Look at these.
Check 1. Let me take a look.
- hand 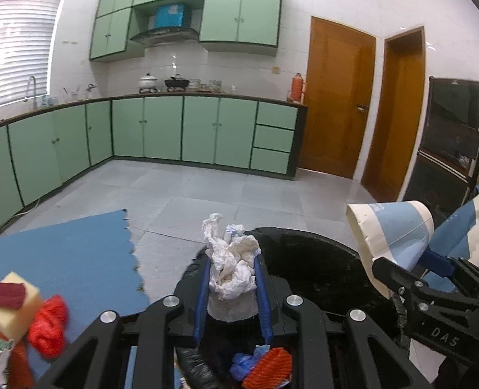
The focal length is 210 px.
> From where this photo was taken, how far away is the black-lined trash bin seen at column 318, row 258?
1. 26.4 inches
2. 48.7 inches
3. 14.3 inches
3
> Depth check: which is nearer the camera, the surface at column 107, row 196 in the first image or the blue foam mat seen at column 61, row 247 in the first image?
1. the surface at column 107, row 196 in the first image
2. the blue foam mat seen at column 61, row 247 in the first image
2
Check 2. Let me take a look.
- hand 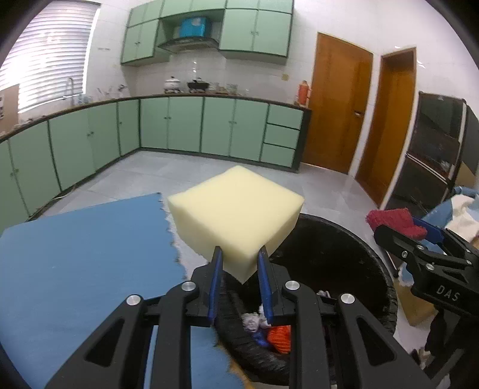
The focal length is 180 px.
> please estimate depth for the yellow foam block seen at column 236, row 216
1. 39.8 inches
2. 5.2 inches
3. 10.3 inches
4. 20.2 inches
2
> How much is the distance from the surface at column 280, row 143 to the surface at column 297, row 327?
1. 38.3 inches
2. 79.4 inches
2
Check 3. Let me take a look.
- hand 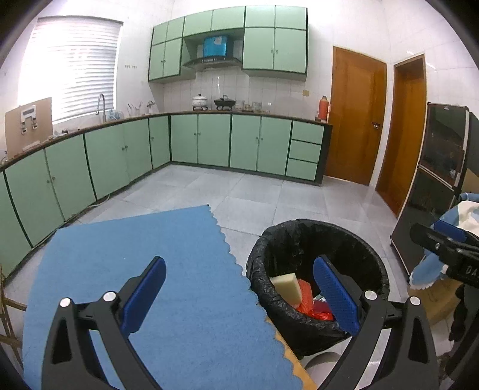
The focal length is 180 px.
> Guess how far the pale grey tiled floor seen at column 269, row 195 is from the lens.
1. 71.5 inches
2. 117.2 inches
1
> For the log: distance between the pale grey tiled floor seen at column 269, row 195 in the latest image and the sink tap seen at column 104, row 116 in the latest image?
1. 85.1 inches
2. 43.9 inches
1
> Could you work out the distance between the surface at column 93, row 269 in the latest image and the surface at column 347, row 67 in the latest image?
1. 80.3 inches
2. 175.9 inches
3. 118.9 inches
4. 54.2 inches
3
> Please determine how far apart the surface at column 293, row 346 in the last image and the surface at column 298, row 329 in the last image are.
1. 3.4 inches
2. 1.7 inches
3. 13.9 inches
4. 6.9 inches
1
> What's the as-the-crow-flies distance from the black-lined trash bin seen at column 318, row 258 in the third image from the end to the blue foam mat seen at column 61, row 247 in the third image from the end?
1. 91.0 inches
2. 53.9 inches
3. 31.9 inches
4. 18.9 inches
4
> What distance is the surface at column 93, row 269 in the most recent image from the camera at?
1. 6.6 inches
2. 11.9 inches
2
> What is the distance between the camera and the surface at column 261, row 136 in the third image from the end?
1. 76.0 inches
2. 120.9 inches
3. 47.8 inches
1
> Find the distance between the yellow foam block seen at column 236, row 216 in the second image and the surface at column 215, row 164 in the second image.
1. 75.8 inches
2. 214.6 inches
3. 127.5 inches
1
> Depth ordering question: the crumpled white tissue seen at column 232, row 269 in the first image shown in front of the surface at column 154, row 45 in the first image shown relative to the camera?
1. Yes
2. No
1
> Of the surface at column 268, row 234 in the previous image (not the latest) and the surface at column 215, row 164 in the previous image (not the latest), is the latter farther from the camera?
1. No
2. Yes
2
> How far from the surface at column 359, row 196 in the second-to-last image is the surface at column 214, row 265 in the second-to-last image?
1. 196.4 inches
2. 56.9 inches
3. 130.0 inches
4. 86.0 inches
4
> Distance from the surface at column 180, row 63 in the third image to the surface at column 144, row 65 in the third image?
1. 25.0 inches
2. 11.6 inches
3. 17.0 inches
1
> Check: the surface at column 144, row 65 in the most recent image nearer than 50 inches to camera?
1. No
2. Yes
1
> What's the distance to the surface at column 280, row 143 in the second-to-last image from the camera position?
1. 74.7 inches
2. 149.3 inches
1
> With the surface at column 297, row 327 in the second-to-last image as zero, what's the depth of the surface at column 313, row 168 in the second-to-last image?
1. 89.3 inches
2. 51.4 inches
1
